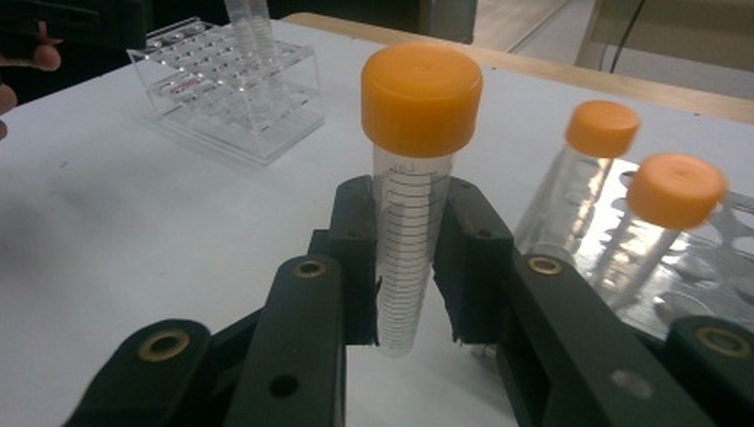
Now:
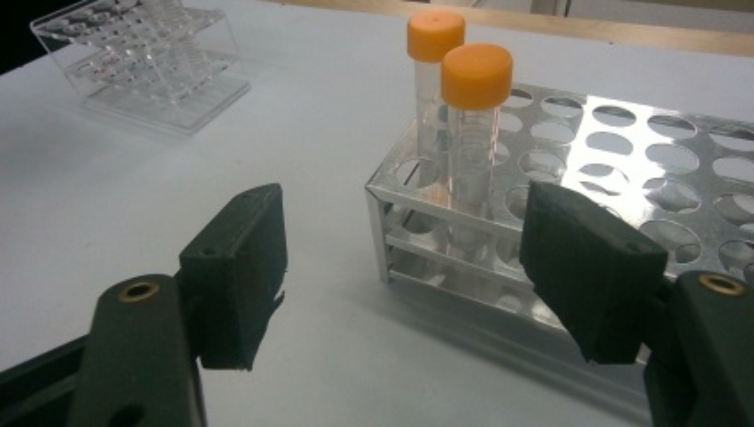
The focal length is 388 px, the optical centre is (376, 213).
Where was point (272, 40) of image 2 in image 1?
[344, 74]
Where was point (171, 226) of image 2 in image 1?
[246, 263]
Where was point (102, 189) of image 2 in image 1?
[175, 213]
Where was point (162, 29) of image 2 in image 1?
[252, 60]
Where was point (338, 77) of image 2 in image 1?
hidden
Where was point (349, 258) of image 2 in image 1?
[434, 323]
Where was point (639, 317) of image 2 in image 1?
on the gripper
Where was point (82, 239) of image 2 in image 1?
[155, 265]
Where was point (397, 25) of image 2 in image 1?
hidden
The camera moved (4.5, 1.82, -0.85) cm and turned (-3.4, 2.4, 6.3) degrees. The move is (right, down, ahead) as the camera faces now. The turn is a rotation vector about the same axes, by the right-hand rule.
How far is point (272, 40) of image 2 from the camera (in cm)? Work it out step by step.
Match in image 1: (344, 74)
Lens distortion: small
Without the rotation = (344, 74) rotated by (3.4, -2.4, -6.3) degrees = (310, 52)
Parallax in x = 310 - 272 = 38 px
Pixels from centre = 310 - 376 = -66 px
Depth = (focal length * move right - pixels from centre * move ahead) / parallax = (388 * 4.5 - (-66) * (-0.85)) / 38 = (1746 - 56.1) / 38 = 1689.9 / 38 = 44.5 cm
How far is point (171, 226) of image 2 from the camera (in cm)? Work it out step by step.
Match in image 1: (246, 263)
Lens distortion: small
Without the rotation = (246, 263) rotated by (3.4, -2.4, -6.3) degrees = (234, 255)
Parallax in x = 234 - 171 = 63 px
Pixels from centre = 234 - 376 = -142 px
Depth = (focal length * move right - pixels from centre * move ahead) / parallax = (388 * 4.5 - (-142) * (-0.85)) / 63 = (1746 - 120.7) / 63 = 1625.3 / 63 = 25.8 cm
